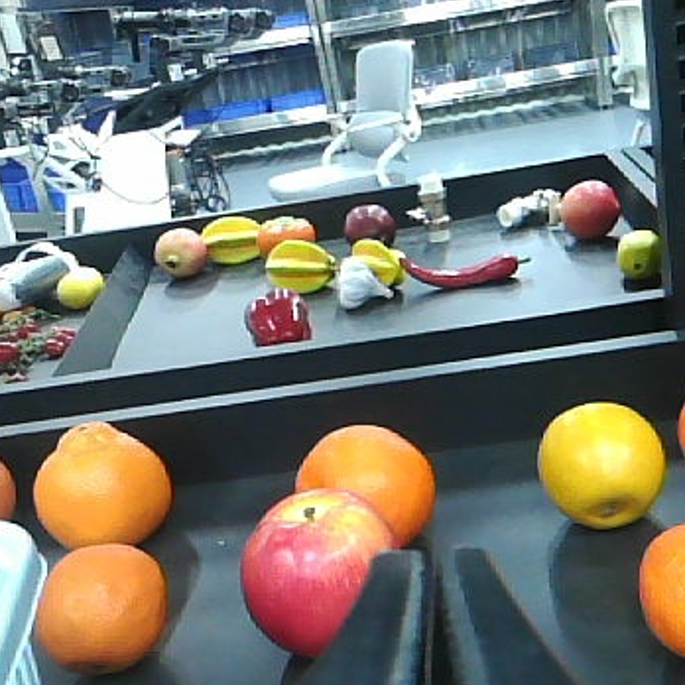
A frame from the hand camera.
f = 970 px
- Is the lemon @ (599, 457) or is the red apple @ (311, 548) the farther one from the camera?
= lemon
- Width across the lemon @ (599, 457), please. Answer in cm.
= 8.5
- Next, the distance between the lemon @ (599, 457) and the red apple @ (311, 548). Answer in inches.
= 8.0
